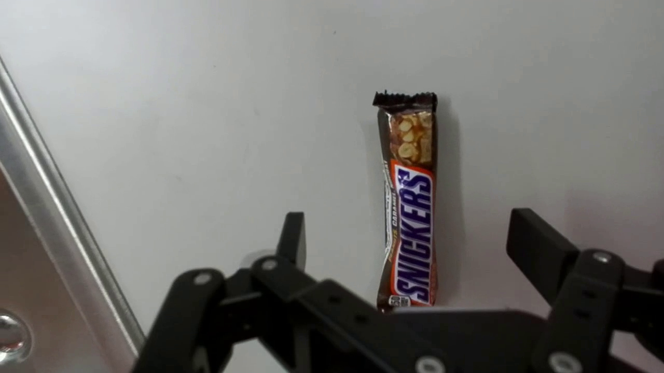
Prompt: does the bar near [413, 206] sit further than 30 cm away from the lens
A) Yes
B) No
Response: B) No

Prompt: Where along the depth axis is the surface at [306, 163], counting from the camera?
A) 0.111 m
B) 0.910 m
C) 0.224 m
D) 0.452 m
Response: C) 0.224 m

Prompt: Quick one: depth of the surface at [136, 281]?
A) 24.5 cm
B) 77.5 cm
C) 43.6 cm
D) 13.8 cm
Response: A) 24.5 cm

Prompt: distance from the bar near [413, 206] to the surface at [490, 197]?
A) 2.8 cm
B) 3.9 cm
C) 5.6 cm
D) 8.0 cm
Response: C) 5.6 cm

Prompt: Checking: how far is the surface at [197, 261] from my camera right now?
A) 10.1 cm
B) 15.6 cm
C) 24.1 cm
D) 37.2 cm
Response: C) 24.1 cm

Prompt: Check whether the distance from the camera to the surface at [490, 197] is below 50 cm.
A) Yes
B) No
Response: A) Yes

